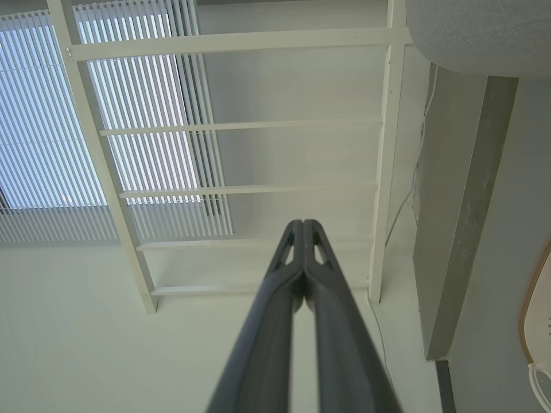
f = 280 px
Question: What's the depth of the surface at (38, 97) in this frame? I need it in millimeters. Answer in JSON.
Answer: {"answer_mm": 1087}

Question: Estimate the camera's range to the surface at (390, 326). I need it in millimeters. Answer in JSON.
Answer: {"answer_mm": 1004}

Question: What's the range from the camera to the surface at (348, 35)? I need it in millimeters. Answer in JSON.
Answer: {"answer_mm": 694}

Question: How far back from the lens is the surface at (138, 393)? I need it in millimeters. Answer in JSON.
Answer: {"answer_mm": 1021}

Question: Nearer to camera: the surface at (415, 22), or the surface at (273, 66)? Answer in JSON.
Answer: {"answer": "surface at (415, 22)"}

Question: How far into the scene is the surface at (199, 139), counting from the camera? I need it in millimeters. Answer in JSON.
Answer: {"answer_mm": 925}

